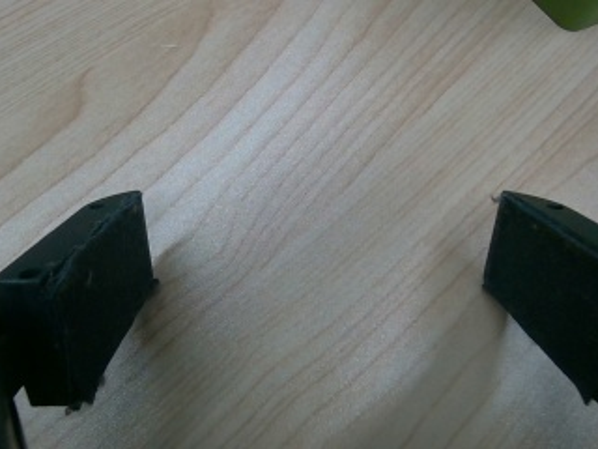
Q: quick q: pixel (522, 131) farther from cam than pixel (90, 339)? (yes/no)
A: Yes.
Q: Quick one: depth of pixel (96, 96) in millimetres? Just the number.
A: 128
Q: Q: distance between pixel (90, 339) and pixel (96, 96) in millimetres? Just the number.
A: 89
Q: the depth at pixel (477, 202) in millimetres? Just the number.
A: 117
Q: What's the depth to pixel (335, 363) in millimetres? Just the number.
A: 98
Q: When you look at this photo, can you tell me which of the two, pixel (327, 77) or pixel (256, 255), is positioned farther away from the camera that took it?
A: pixel (327, 77)
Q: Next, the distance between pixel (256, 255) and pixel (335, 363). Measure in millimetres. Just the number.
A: 34
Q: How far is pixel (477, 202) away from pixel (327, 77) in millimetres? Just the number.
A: 62
